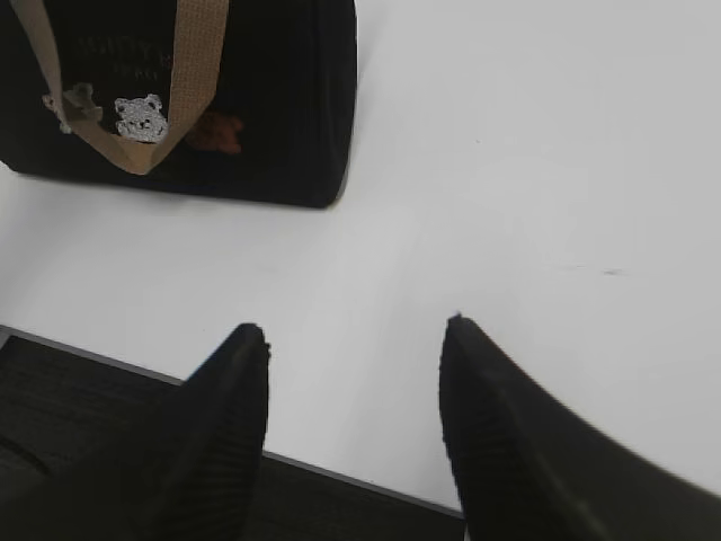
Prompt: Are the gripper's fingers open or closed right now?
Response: The gripper's fingers are open, with a gap between them.

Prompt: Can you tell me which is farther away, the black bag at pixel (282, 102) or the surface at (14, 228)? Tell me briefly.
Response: I'd go with the surface at (14, 228).

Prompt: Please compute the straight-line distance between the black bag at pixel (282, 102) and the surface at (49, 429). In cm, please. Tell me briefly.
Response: Roughly 110.2 centimetres.

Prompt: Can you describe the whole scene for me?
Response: A white tabletop fills most of the view, with a black bag with tan straps and little bear designs at the top left. Two dark gripper fingers reach in from the bottom, and a dark surface shows beyond the table's edge. The rest of the tabletop is mostly bare.

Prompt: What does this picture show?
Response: It shows a black bag with tan straps and bear designs on a white tabletop, seen past two dark gripper fingers.

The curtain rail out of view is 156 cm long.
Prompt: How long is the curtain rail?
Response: The curtain rail is 156 cm long.

